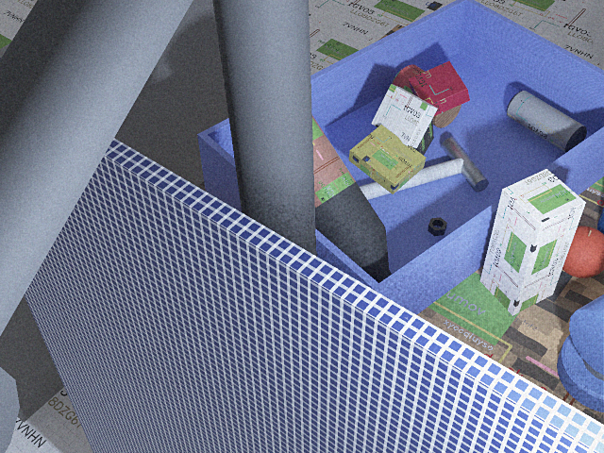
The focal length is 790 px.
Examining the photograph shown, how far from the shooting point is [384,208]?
125.9 centimetres

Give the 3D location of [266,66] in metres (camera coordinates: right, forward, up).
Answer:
(-0.031, 0.685, 0.138)

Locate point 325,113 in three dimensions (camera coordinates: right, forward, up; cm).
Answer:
(4.0, 137.1, 19.5)

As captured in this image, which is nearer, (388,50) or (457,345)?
(457,345)

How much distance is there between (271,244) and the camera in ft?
1.97

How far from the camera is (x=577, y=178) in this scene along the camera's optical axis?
123.0 cm

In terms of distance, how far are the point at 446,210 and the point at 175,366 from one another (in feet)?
1.82

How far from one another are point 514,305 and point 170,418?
1.611 ft

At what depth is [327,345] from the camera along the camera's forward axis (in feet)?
2.04

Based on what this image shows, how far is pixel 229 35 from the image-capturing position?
0.67 metres

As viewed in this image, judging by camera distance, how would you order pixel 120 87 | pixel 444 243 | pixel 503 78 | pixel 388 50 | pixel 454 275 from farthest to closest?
pixel 503 78 → pixel 388 50 → pixel 454 275 → pixel 444 243 → pixel 120 87

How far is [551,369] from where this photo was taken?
1.06m

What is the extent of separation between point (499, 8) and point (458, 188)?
1.74 m

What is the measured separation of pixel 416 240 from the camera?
1.21m

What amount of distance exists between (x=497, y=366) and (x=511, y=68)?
102.8cm

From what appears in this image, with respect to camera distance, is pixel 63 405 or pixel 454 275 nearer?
pixel 454 275

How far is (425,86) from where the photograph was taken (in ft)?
4.30
